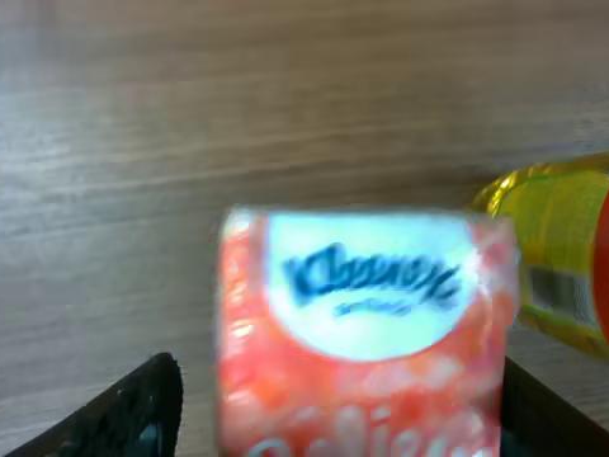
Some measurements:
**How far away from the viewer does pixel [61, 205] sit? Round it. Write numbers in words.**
Seventeen centimetres.

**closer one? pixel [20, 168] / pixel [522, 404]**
Pixel [522, 404].

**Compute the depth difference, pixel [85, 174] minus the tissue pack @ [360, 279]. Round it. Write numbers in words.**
Nine centimetres.

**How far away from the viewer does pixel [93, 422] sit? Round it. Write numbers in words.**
Six centimetres.

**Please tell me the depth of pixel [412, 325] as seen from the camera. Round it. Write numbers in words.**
Eight centimetres.

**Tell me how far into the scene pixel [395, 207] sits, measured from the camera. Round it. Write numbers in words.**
Eighteen centimetres.

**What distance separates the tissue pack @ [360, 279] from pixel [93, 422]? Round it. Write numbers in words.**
Five centimetres.

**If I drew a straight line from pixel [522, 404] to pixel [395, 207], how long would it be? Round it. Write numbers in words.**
Twelve centimetres.

